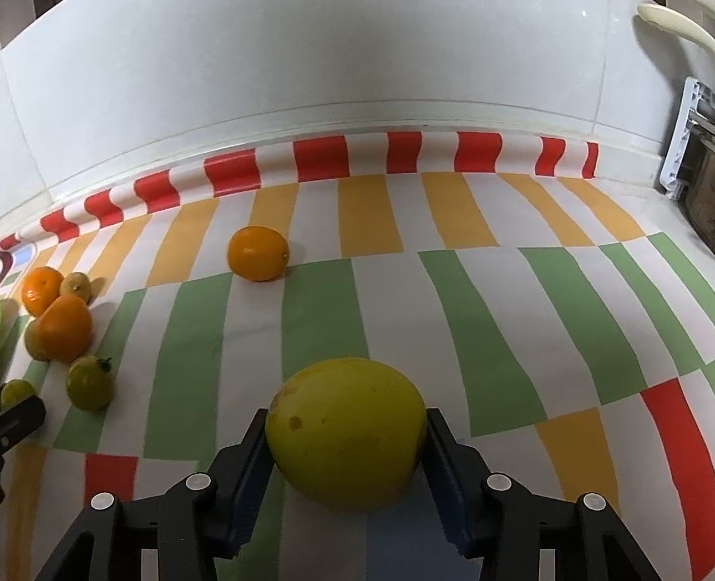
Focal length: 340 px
The large yellow fruit near column 346, row 431 has a depth from the camera of 7.6 cm.
In the comparison between the small orange near column 258, row 260 and the spot at column 329, row 52, the closer to the camera is the small orange near column 258, row 260.
As the crow flies, the spot at column 320, row 187 to the large yellow fruit near column 346, row 431 is 23.1 cm.
